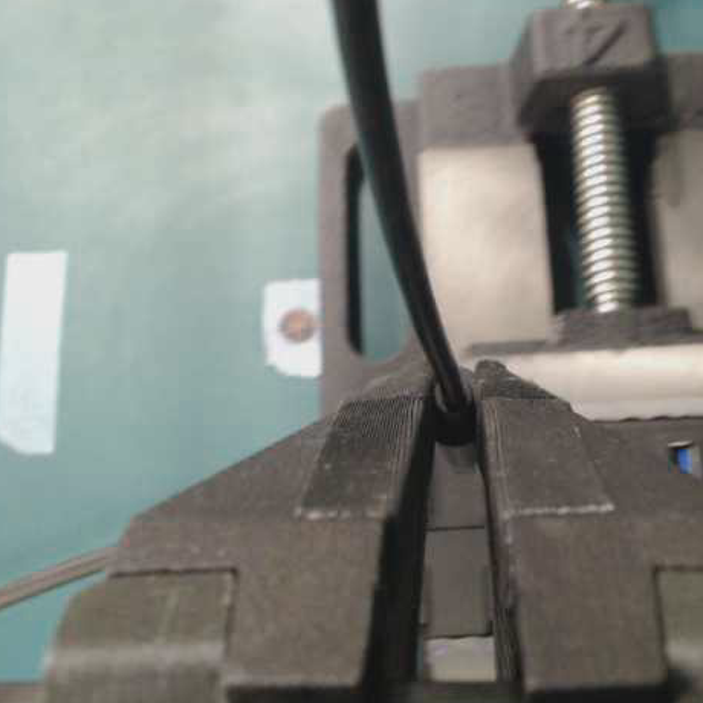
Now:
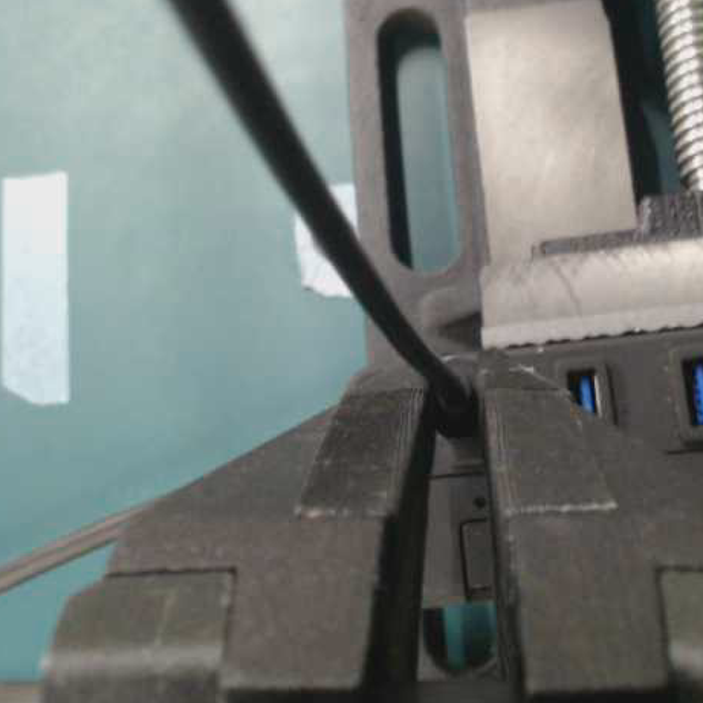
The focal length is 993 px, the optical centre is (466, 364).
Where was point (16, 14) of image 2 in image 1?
[32, 112]
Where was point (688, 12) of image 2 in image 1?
[602, 167]
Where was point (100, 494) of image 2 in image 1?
[74, 536]
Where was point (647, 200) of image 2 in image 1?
[559, 317]
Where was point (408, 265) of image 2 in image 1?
[361, 352]
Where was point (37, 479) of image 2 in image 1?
[18, 519]
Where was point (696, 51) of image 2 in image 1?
[606, 199]
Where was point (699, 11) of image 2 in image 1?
[611, 166]
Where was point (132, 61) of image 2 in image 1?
[132, 162]
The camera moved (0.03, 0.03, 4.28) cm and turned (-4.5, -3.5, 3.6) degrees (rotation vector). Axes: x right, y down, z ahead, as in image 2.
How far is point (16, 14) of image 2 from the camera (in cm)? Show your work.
Match in image 1: (32, 112)
Lens distortion: small
Without the rotation = (32, 112) rotated by (4.5, 3.5, -3.6) degrees = (77, 61)
Shift in x = 77 - 16 = 61 px
Pixels from centre = 77 - 466 = -389 px
Depth = (focal length * move right - pixels from centre * move ahead) / shift = (993 * 0.03 - (-389) * 4.28) / 61 = (29.79 - (-1664.92)) / 61 = 1694.71 / 61 = 27.8 cm
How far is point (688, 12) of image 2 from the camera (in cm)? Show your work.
Match in image 1: (602, 167)
Lens distortion: small
Without the rotation = (602, 167) rotated by (4.5, 3.5, -3.6) degrees = (652, 72)
Shift in y = 72 - 12 = 60 px
Pixels from centre = 72 - 364 = -292 px
Depth = (focal length * move down - pixels from centre * move ahead) / shift = (993 * 0.03 - (-292) * 4.28) / 60 = (29.79 - (-1249.76)) / 60 = 1279.55 / 60 = 21.3 cm
